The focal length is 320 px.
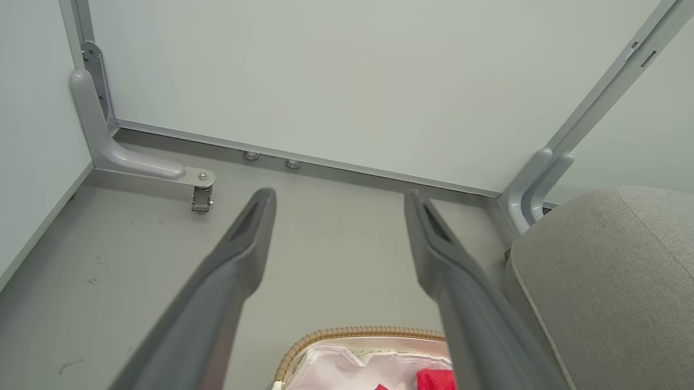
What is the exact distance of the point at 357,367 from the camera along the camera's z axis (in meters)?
0.46

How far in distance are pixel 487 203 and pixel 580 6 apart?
56.0 cm

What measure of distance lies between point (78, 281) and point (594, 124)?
3.682 feet

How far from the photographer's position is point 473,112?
0.74 m

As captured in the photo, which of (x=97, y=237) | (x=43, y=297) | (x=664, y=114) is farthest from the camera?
(x=664, y=114)

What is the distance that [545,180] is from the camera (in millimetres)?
875

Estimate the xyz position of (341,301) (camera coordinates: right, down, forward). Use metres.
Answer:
(-0.010, 0.211, 0.630)

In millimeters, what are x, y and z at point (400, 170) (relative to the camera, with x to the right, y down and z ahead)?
(139, -64, 838)

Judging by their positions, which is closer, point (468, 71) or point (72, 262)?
point (72, 262)

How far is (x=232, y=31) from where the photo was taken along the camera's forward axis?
0.59 m

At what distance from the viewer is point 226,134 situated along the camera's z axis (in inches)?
29.07

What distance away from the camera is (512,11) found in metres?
0.60

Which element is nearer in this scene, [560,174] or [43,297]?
[43,297]

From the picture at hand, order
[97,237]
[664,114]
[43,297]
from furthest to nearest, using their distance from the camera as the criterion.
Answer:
[664,114], [97,237], [43,297]

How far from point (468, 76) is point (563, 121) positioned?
10.97 inches

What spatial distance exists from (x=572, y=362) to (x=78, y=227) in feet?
2.94

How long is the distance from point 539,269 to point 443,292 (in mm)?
620

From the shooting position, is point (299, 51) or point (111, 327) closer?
point (111, 327)

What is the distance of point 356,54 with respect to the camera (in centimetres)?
63.5

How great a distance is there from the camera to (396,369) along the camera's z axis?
1.580 ft

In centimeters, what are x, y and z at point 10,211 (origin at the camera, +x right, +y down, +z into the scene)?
(-45.0, 2.1, 38.9)

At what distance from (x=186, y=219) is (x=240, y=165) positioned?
22.1 cm

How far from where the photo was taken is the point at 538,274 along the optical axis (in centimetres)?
59.4
